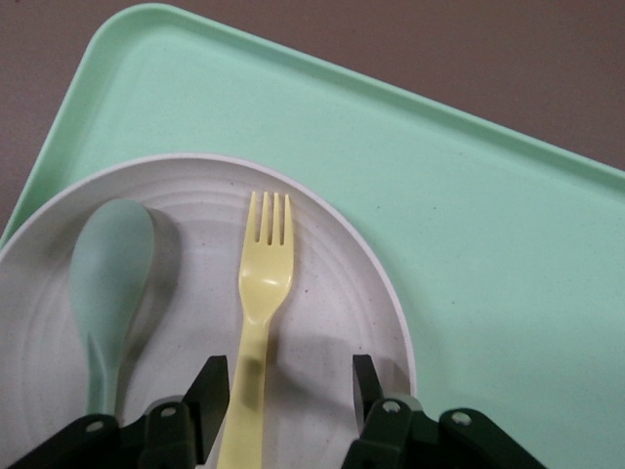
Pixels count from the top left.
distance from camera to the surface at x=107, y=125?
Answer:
Roughly 19.4 centimeters
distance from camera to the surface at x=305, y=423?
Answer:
Roughly 17.1 centimeters
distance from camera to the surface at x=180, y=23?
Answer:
Roughly 18.9 centimeters
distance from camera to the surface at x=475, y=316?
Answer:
Roughly 18.0 centimeters
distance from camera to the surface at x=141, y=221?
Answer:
Roughly 15.6 centimeters
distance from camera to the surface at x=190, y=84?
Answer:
Roughly 19.6 centimeters
